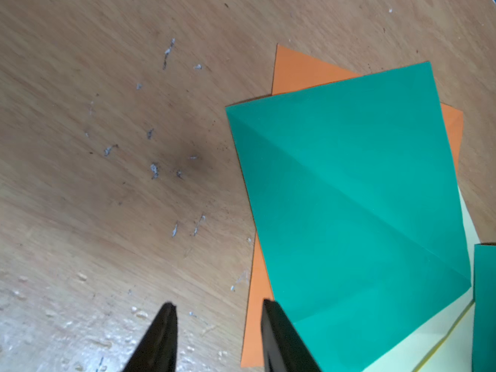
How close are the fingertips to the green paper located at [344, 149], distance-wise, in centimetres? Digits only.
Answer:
14.3
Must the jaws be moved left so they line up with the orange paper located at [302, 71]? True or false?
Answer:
false
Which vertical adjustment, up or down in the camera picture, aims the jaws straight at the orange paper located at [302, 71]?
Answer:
up
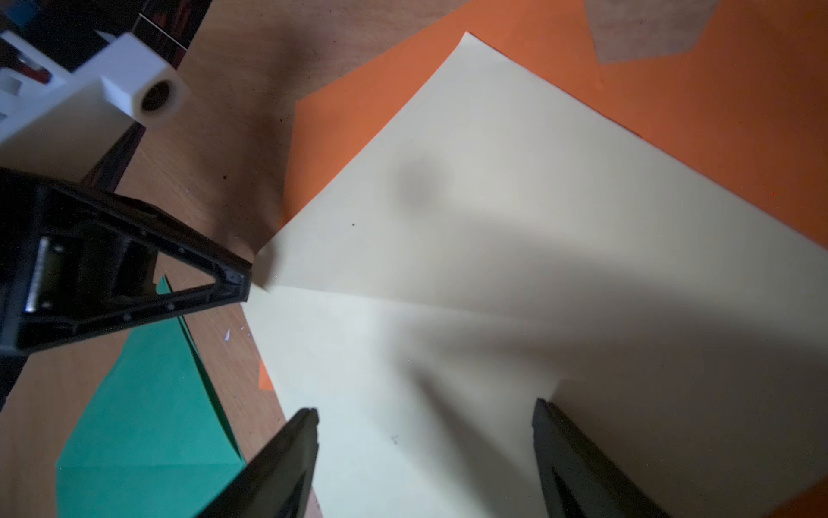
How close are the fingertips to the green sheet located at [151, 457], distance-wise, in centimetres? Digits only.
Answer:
22.1
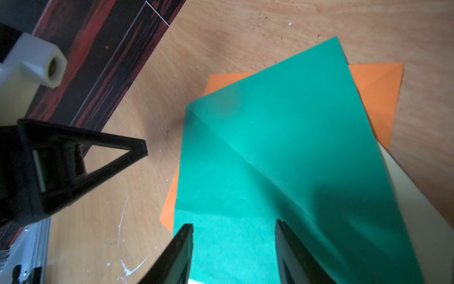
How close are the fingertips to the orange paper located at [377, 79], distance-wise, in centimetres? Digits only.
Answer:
14.4
